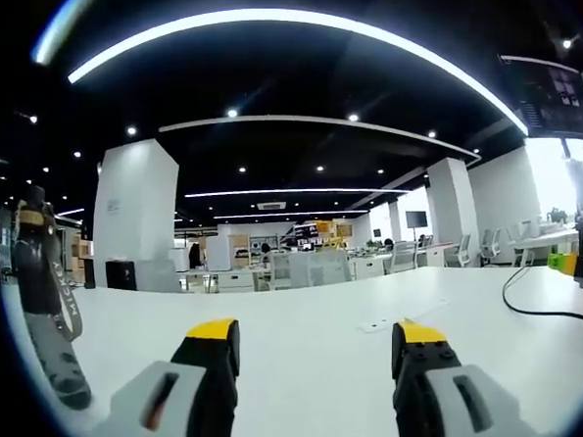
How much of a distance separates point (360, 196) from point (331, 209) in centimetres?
87.7

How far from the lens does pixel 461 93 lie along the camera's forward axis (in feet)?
5.92

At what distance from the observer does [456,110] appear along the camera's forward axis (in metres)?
2.20

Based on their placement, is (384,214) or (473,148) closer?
(473,148)

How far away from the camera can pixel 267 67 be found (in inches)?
75.08

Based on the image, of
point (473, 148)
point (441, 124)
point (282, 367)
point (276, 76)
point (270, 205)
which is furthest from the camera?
point (270, 205)

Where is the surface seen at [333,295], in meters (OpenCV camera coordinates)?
(0.156, 0.291, 0.733)

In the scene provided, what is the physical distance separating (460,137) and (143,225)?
5509 mm

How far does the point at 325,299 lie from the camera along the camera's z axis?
2.248ft

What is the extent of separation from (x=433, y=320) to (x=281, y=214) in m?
5.36

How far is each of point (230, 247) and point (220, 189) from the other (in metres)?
3.30

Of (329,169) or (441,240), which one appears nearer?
(441,240)

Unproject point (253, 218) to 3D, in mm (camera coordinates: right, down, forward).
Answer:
(-1056, 11, 5652)

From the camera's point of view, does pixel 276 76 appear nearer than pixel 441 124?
Yes

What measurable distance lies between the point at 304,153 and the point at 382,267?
8.547 feet

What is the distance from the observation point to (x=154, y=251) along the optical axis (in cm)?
229.4

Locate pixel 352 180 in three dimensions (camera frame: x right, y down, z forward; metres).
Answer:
(1.611, -1.017, 5.301)

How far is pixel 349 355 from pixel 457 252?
3.54m

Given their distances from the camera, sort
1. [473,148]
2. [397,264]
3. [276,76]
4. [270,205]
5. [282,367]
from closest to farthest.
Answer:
[282,367] < [276,76] < [397,264] < [473,148] < [270,205]

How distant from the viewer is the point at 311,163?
14.199 feet

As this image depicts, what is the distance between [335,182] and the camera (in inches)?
211.40

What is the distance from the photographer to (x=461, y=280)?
540mm

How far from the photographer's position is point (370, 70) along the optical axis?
74.60 inches
